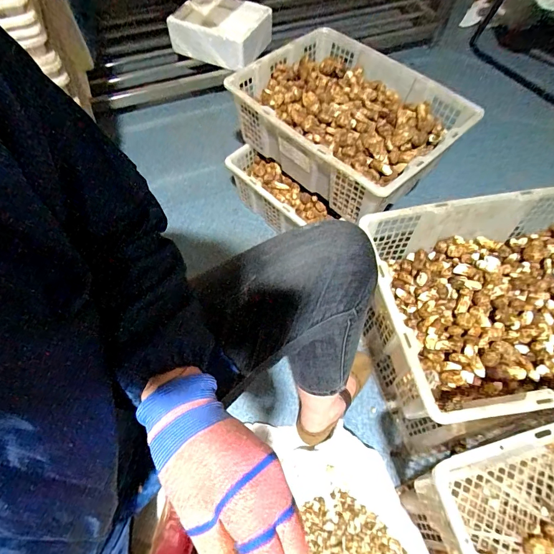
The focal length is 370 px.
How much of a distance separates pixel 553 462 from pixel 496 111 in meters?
1.101

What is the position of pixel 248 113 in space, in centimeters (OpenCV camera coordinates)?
(-7.1, -40.8, 90.8)

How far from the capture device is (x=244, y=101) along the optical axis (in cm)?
86.7

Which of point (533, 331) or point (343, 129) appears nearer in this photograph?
point (533, 331)

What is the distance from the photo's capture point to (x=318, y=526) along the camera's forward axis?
70.7cm

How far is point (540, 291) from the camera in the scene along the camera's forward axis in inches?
28.44

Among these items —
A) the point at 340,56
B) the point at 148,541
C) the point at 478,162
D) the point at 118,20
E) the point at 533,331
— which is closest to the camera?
the point at 148,541

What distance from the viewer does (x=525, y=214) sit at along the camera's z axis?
0.731m

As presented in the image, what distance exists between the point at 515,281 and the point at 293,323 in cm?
51.1

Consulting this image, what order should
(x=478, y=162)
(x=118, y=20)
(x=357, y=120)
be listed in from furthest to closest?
(x=118, y=20) → (x=478, y=162) → (x=357, y=120)

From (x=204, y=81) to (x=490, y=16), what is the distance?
107.8 centimetres

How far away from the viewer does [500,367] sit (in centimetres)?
65.5

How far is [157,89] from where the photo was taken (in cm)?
145.5

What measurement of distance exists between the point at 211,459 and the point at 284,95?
0.905 metres

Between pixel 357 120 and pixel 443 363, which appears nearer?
pixel 443 363

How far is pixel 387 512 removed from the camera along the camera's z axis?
729mm

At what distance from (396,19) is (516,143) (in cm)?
69.4

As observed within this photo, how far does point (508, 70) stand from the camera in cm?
142.0

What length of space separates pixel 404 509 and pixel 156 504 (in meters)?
0.506

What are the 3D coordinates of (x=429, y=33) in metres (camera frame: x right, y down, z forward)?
(0.573, -0.923, 1.405)

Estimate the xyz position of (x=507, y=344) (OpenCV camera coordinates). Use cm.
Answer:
(40.8, 12.0, 67.2)

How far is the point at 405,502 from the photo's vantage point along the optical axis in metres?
0.714

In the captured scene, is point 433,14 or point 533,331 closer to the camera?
point 533,331
